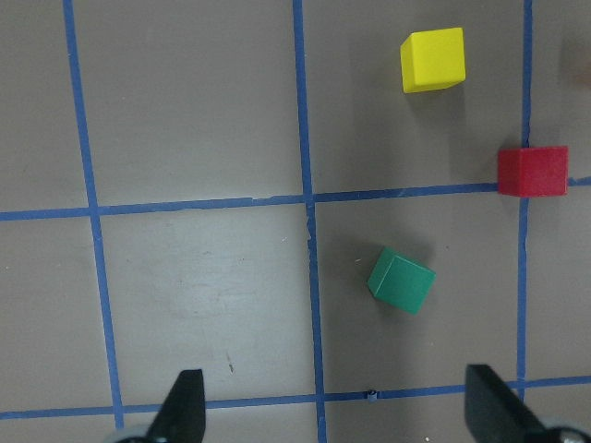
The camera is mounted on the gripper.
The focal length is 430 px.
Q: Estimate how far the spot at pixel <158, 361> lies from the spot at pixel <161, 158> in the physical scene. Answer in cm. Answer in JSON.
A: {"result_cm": 23.7}
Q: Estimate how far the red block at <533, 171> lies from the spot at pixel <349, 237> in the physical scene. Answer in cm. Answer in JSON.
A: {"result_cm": 19.9}
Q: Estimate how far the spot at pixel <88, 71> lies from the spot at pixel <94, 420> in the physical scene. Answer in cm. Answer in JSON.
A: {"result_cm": 40.4}
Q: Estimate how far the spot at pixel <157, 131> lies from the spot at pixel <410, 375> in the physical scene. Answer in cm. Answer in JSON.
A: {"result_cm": 40.4}
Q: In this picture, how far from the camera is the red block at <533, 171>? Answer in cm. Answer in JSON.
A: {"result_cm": 42.7}
